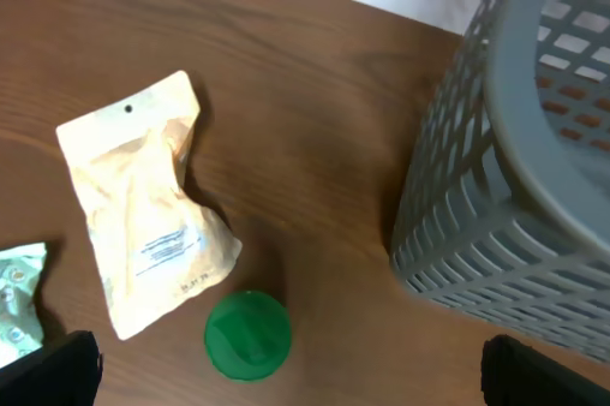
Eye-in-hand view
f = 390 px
If this shot were printed on clear film and looked at from the back, would the crinkled cream paper pouch appear on the left or right of the green plastic lid?

right

Seen from the camera, in which direction would pushing the green plastic lid sideways never bring it nearer to the crinkled cream paper pouch: left or right?

right

